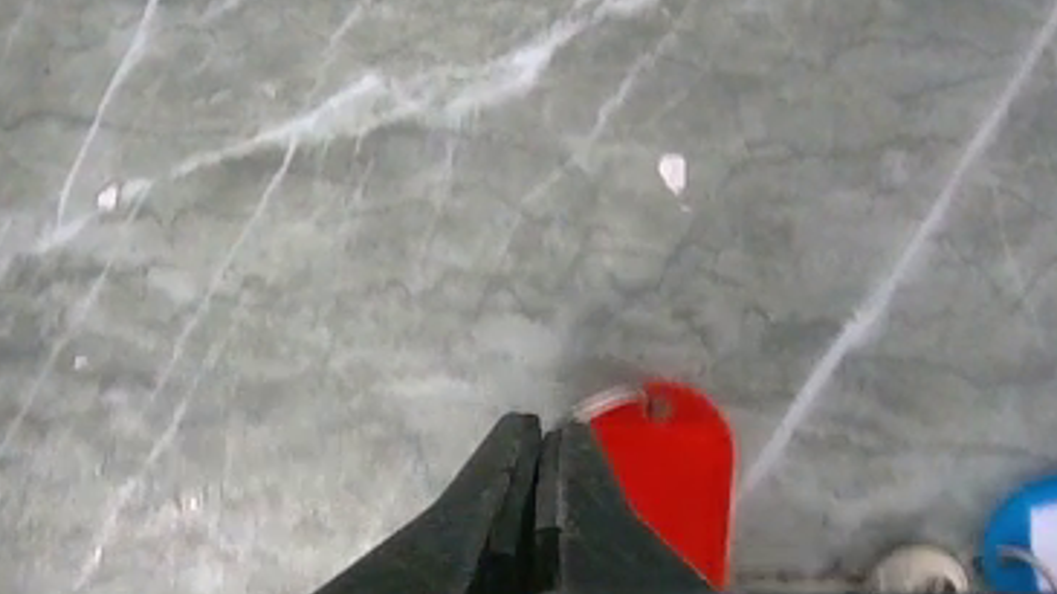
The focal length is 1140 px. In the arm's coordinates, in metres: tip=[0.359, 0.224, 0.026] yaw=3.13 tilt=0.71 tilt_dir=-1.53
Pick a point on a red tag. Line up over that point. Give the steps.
Red tag: pixel (661, 465)
Where the gripper would land: (572, 404)
Gap right in the image ≈ 0.013 m
Gap up in the image ≈ -0.008 m
Image right, in the arm's axes = (cos(yaw), sin(yaw)) = (cos(3.13), sin(3.13)) = (-1.000, 0.012)
Image up, in the arm's axes = (-sin(yaw), cos(yaw)) = (-0.012, -1.000)
Move = gap right × image right + gap up × image up = 0.013 × (-1.000, 0.012) + (-0.008) × (-0.012, -1.000) = (-0.013, 0.008) m
Goal = tip + move = (0.359, 0.224) + (-0.013, 0.008) = (0.346, 0.232) m
Distance to move = √((-0.013)² + 0.008²) = 0.015 m
Lined up to begin with (within 0.02 m)? 0.015 < 0.02, so yes
